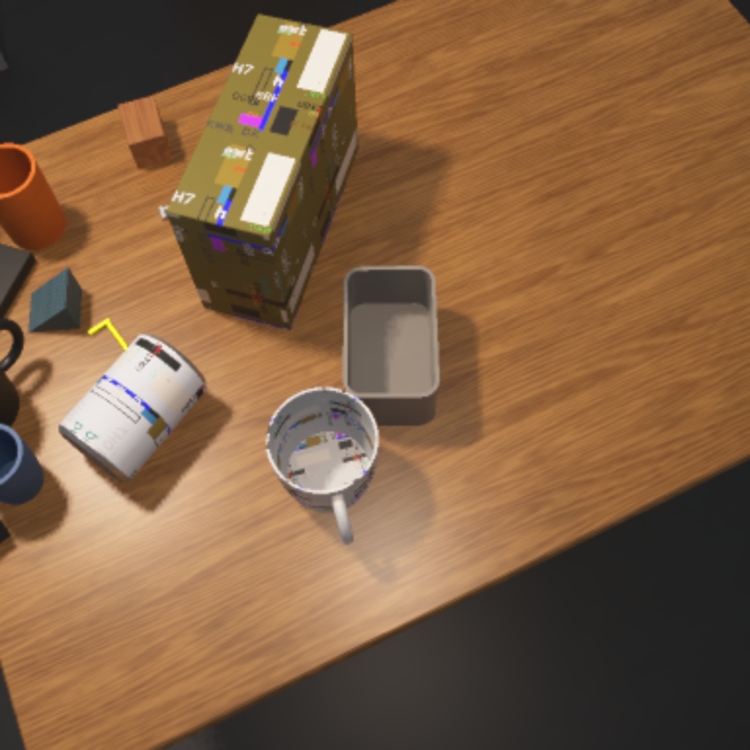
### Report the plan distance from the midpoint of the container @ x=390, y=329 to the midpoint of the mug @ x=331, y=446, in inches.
4.6 in

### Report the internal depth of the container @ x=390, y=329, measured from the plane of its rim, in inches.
2.4 in

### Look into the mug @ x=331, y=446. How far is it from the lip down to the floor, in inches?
3.1 in

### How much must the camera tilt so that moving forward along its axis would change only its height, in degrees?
24 degrees

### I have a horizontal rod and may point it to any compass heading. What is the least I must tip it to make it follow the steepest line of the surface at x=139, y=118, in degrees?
0 degrees

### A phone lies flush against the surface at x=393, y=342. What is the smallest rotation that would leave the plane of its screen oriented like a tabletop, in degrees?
0 degrees

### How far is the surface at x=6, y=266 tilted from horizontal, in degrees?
1 degree

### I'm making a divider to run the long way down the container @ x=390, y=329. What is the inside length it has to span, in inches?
4.6 in

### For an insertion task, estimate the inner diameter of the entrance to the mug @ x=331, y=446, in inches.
3.3 in

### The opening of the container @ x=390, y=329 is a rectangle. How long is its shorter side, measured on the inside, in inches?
2.8 in

